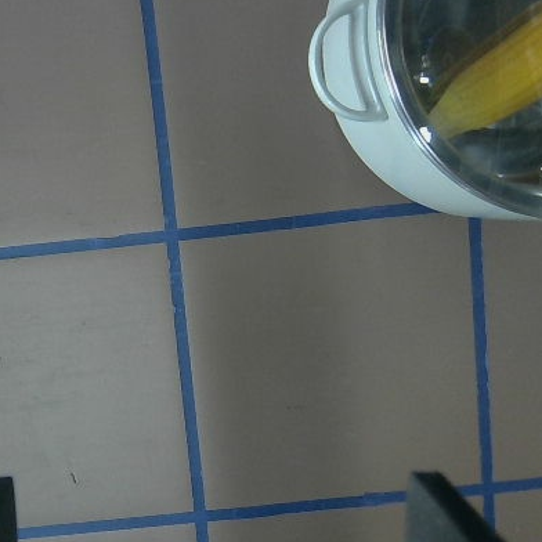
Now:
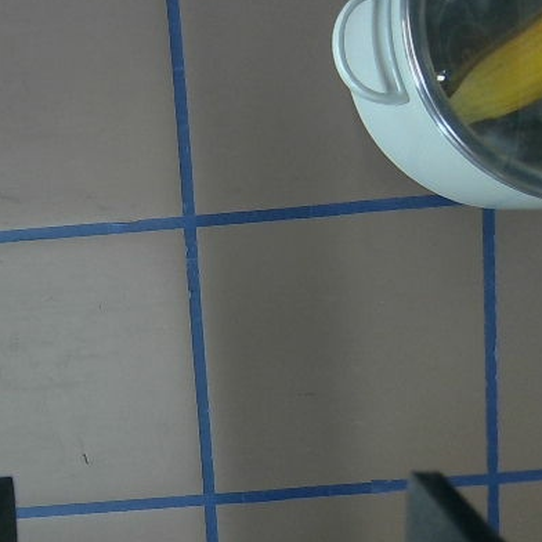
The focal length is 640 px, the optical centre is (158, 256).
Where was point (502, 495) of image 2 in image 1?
[498, 505]
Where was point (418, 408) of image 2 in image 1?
[408, 419]
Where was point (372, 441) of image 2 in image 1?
[363, 454]
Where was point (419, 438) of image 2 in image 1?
[411, 450]
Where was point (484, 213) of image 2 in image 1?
[470, 221]
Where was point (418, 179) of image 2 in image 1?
[400, 189]
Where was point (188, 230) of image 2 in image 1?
[171, 244]
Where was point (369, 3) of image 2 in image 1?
[346, 19]
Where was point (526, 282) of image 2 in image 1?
[514, 289]
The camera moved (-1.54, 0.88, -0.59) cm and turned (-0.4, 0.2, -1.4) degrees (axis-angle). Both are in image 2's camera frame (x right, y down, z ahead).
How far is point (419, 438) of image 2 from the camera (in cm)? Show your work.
Same point in image 1: (411, 450)
Lens distortion: small
Corrected for the turn = (411, 450) rotated by (0.4, -0.2, 1.4) degrees = (403, 451)
Shift in x = 403 − 419 = -16 px
Pixels from centre = 403 − 158 = 245 px
Depth = (focal length × move right − pixels from centre × move ahead) ÷ shift = (640 × (-1.54) − 245 × (-0.59)) ÷ (-16) = (-985.6 − (-144.55)) ÷ (-16) = -841.05 ÷ (-16) = 52.6 cm
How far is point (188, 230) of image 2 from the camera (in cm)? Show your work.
Same point in image 1: (171, 244)
Lens distortion: small
Corrected for the turn = (171, 244) rotated by (0.4, -0.2, 1.4) degrees = (169, 240)
Shift in x = 169 − 188 = -19 px
Pixels from centre = 169 − 158 = 11 px
Depth = (focal length × move right − pixels from centre × move ahead) ÷ shift = (640 × (-1.54) − 11 × (-0.59)) ÷ (-19) = (-985.6 − (-6.49)) ÷ (-19) = -979.11 ÷ (-19) = 51.5 cm
